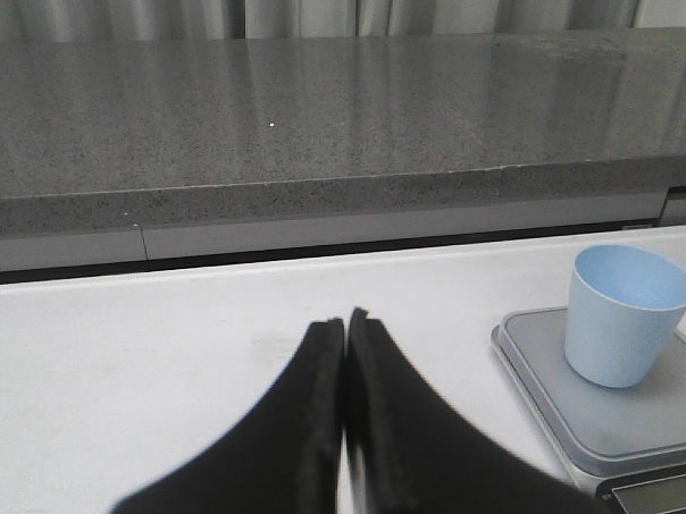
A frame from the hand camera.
1. Which is farther out, pixel x=403, y=419 or pixel x=93, y=170?
pixel x=93, y=170
2. What is the depth value of pixel x=145, y=190? Give it in millimeters. No need to be exact.
531 mm
3. Which is the closer of the two, pixel x=410, y=44 or pixel x=369, y=381?
pixel x=369, y=381
4. How far away does pixel x=160, y=445 sit from the point where this was shot? Give it in millimeters. No need to be exact.
410 mm
5. Estimate the distance from the camera to pixel x=348, y=390. Give it in millimeters. No need to be exact.
112 mm
6. Please determine how far apart pixel x=410, y=44 and pixel x=160, y=445 are. Give it in millimeters. No need to be exact.
842 mm
